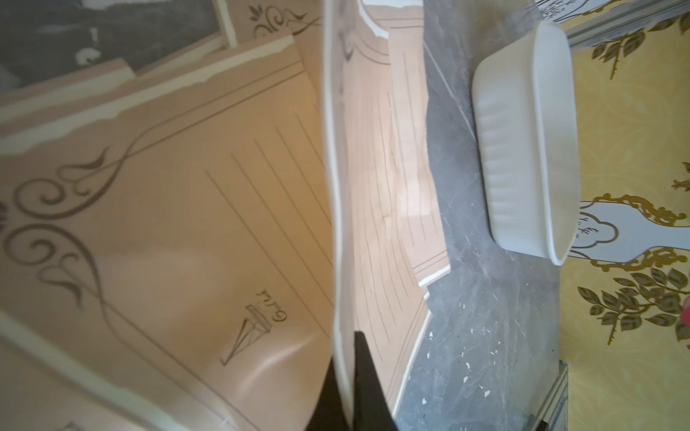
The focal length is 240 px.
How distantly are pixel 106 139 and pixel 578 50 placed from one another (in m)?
0.859

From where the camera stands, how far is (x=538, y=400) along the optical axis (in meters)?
0.449

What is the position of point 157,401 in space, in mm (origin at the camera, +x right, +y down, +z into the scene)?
(-60, 57, 77)

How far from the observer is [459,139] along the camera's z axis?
257 millimetres

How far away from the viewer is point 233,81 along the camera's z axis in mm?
98

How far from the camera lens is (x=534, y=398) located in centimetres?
43.2

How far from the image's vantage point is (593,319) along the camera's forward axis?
21.83 inches

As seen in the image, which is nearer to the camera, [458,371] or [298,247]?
[298,247]

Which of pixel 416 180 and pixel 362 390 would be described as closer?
pixel 362 390

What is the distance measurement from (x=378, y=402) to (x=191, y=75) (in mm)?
116

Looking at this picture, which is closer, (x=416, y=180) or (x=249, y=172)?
(x=249, y=172)

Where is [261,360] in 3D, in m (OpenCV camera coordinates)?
(-0.037, 0.062, 0.104)

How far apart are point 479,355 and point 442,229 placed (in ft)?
0.554

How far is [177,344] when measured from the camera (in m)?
0.082

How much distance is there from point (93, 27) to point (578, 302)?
2.797ft

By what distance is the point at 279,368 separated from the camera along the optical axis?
10.9 cm

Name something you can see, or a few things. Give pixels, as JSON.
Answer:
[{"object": "topmost sheet", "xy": [337, 179]}]

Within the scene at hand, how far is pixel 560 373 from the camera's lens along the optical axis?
55.2 centimetres
